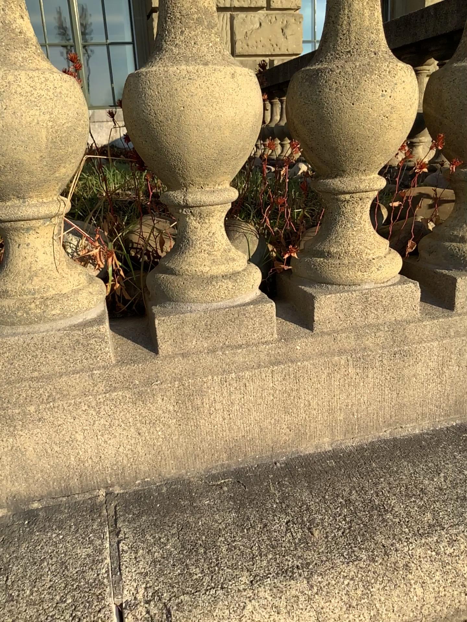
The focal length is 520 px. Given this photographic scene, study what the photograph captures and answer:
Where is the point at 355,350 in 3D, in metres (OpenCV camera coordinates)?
(0.20, 0.07, 0.84)

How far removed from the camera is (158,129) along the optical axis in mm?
708

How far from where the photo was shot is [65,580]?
2.11 ft

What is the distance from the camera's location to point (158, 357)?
0.77 m

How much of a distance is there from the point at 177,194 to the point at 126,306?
238 mm

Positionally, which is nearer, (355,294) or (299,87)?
(299,87)

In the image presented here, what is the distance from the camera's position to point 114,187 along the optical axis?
3.18ft

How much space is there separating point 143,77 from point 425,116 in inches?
19.6

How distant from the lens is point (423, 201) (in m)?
1.02

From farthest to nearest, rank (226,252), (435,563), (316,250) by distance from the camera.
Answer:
(316,250)
(226,252)
(435,563)

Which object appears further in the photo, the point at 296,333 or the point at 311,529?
the point at 296,333

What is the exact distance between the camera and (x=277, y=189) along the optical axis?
1.01 m

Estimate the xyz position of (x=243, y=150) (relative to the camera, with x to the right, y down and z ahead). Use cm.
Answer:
(2, -23, 76)

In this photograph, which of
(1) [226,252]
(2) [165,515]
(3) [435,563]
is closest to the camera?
(3) [435,563]

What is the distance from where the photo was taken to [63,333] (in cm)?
74

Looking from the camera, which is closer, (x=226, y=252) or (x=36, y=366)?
(x=36, y=366)

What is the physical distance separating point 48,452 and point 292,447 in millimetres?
378

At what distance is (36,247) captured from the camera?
2.42 ft

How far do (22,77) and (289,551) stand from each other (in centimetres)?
69

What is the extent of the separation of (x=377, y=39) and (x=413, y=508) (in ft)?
2.27

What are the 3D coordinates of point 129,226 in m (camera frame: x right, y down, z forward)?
(-0.20, -0.15, 0.99)

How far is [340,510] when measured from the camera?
0.74 meters

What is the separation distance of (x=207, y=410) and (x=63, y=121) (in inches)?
17.9
